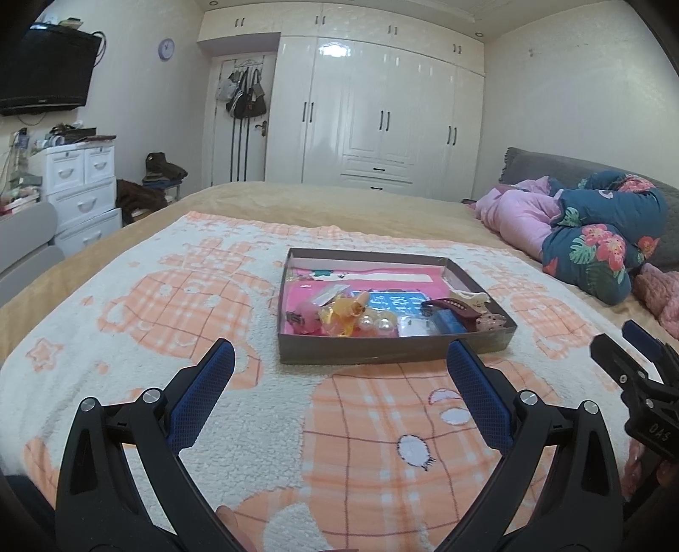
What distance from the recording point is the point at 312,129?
240.1cm

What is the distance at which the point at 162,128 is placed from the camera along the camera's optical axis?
1.82 meters

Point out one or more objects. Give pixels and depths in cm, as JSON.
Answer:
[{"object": "shallow cardboard tray", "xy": [382, 355], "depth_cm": 26.0}, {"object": "amber trinket", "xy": [340, 316], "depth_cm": 28.5}, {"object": "peach-checked blanket", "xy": [382, 446], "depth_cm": 16.8}]

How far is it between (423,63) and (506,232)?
8.111 feet

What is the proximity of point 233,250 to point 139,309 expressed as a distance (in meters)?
0.24

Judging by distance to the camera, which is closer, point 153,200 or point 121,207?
point 121,207

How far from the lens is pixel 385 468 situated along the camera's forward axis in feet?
0.49

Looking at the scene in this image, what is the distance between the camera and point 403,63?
2104 mm

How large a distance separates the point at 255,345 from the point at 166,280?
0.21 metres

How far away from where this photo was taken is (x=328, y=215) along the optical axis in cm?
84.9

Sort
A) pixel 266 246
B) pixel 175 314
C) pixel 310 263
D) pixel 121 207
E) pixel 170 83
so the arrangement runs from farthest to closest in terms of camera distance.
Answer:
pixel 170 83
pixel 121 207
pixel 266 246
pixel 310 263
pixel 175 314

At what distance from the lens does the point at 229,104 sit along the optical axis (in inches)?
100.25

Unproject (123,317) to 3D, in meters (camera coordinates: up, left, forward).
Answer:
(-0.060, 0.278, 0.249)

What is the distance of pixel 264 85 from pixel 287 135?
0.91m

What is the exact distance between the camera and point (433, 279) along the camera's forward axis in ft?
1.53

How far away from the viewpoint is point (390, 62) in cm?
210.3

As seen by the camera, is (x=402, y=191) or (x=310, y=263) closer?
(x=310, y=263)

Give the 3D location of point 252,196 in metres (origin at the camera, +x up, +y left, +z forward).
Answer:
(0.325, 0.383, 1.079)
